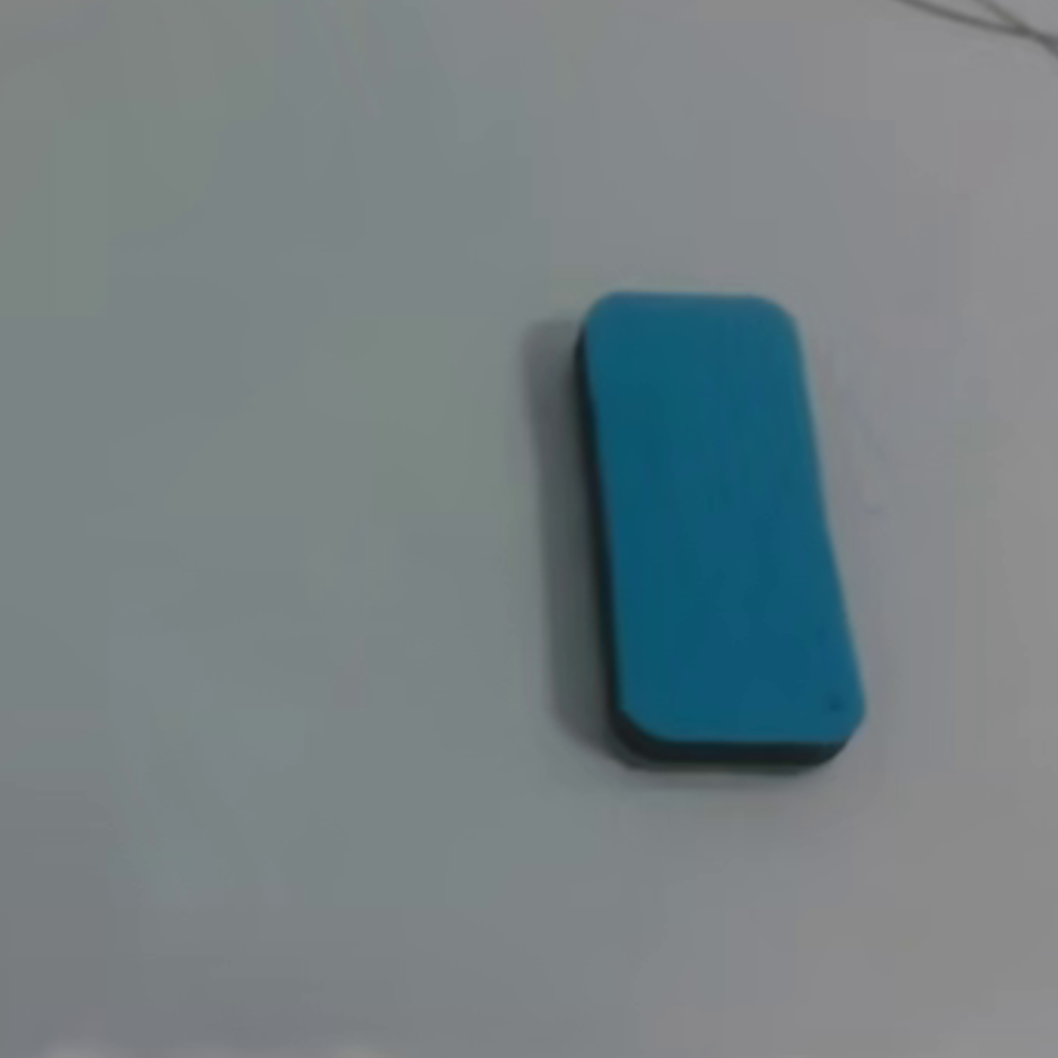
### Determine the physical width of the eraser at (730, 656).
2.1 in.

